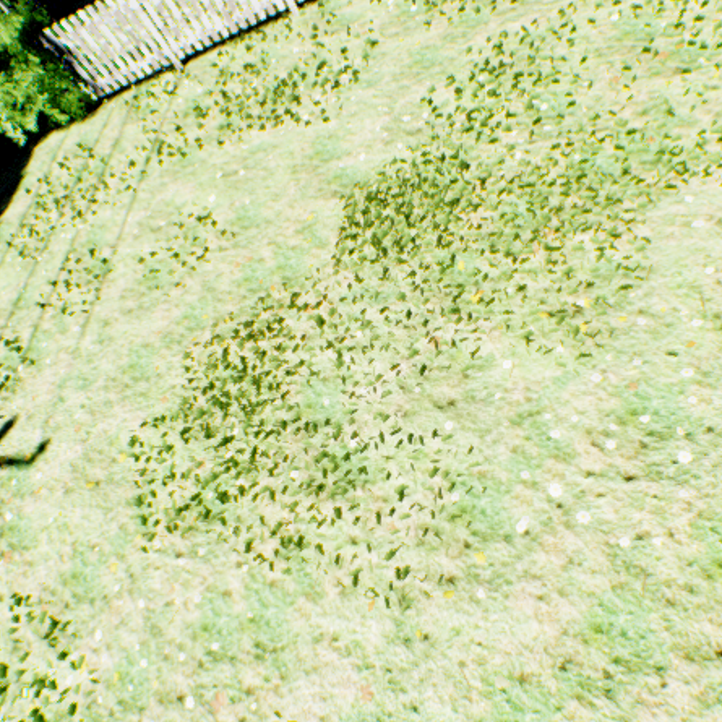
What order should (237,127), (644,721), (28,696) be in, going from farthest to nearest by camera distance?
(237,127)
(28,696)
(644,721)

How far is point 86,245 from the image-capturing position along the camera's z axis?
8788 millimetres

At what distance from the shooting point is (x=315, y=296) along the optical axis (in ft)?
19.6

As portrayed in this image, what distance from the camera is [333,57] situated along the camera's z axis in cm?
881

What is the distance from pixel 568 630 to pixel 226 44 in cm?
1144

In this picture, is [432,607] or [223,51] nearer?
[432,607]

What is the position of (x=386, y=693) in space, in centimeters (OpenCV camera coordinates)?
(19, 239, 347)

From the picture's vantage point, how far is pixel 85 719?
14.3 ft

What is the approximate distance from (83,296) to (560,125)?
677 centimetres

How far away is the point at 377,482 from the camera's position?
14.5 ft

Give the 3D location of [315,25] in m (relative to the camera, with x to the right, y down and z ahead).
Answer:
(-0.70, -5.57, 9.53)

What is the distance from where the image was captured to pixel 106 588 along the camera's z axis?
5011 millimetres

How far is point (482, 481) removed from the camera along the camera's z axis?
159 inches

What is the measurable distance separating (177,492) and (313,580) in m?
1.89

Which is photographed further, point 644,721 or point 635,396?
point 635,396

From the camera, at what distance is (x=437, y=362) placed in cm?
485

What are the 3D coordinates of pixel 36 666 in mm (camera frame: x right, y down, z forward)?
(-3025, 2884, 4852)

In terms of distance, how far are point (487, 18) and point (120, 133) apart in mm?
6834

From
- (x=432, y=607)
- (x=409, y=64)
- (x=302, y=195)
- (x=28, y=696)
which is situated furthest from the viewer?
(x=409, y=64)

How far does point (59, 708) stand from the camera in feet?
14.8

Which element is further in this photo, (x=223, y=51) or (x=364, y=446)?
(x=223, y=51)

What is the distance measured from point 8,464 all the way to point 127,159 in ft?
18.7

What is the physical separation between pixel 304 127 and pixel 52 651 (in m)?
7.18
